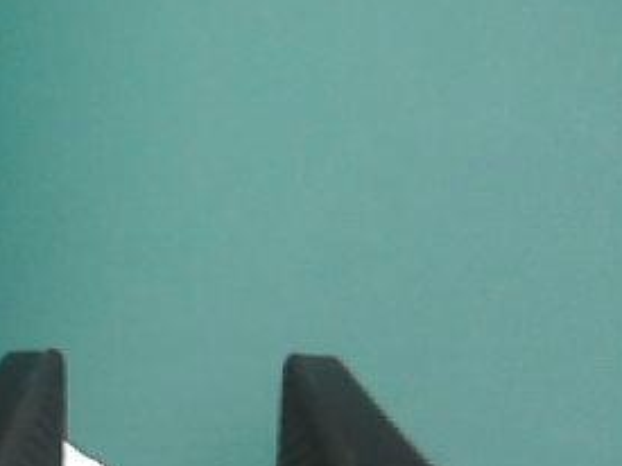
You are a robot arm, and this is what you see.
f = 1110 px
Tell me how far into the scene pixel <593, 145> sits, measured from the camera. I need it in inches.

I'd estimate 16.4 in.

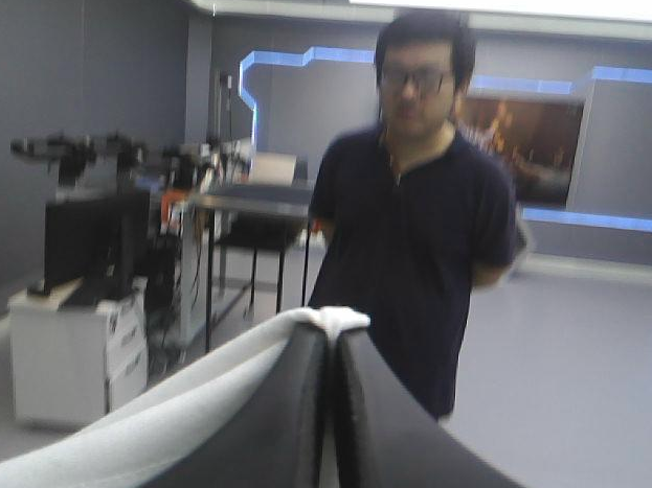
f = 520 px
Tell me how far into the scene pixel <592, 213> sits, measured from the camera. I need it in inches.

I'd estimate 200.1 in.

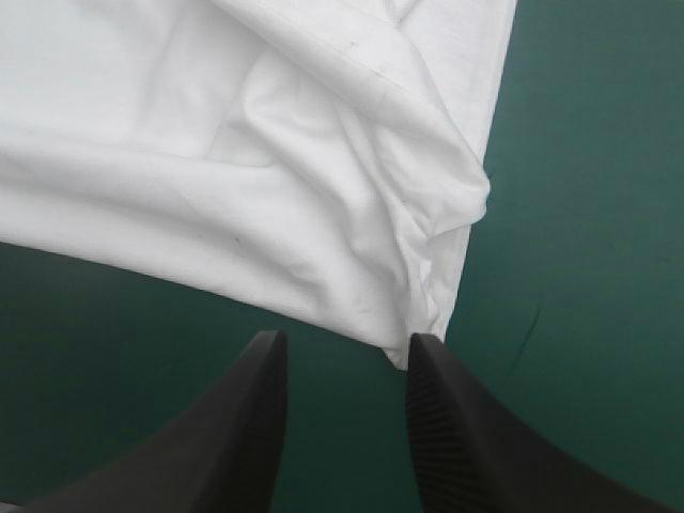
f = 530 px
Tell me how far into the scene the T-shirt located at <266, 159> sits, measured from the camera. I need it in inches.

I'd estimate 9.8 in.

